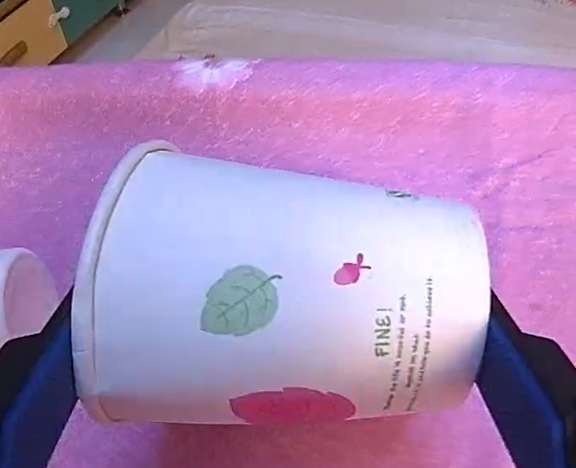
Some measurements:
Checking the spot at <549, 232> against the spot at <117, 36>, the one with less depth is the spot at <549, 232>.
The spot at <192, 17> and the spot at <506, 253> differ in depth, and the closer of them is the spot at <506, 253>.
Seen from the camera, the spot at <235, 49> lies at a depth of fifty inches.
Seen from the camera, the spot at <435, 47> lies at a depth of forty-seven inches.
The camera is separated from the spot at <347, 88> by nine inches.
